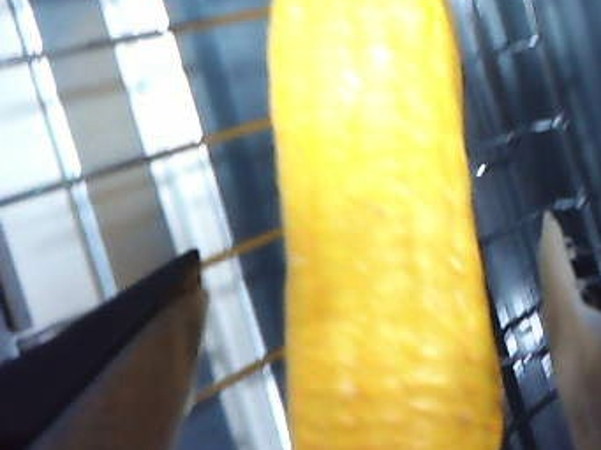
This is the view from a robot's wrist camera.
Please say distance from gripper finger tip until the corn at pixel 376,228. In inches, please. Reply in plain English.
The corn at pixel 376,228 is located 0.3 inches from the end effector's fingertips.
